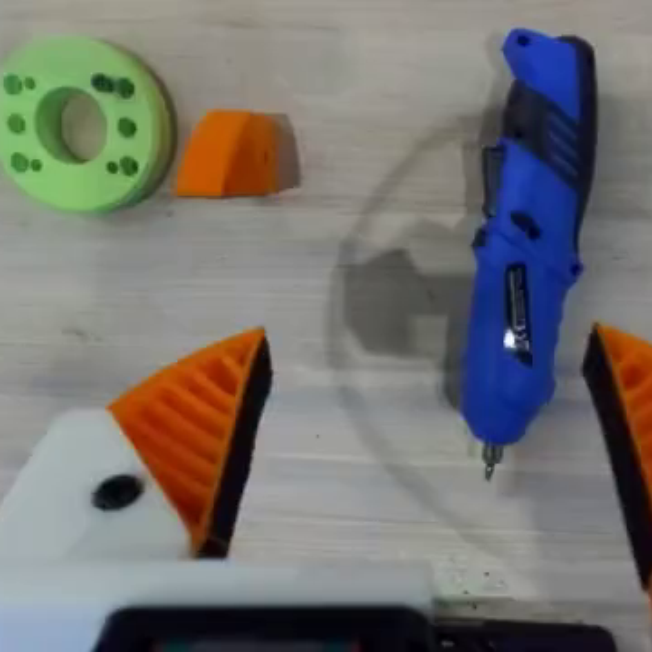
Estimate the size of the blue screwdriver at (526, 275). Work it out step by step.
True span: about 19.7 cm
Edge pixels: (509, 444), (550, 39)
Span in the image = sqrt((550 - 509)^2 + (444 - 39)^2) = 407 px
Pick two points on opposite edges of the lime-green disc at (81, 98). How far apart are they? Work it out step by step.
True span: about 8.5 cm
Edge pixels: (81, 38), (81, 210)
Span in the image = 210 - 38 = 172 px
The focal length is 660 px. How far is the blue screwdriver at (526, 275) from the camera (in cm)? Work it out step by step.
Distance = focal length * true span / span in the image = 660 * 19.7 / 407 = 31.9 cm
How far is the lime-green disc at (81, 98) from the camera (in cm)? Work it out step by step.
Distance = focal length * true span / span in the image = 660 * 8.5 / 172 = 32.6 cm
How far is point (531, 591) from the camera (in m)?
0.398
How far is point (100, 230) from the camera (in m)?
0.366
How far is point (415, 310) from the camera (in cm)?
36.6
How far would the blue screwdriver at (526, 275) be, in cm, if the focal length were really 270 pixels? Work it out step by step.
Distance = focal length * true span / span in the image = 270 * 19.7 / 407 = 13.1 cm
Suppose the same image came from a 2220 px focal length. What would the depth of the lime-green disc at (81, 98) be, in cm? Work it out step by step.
Distance = focal length * true span / span in the image = 2220 * 8.5 / 172 = 109.7 cm
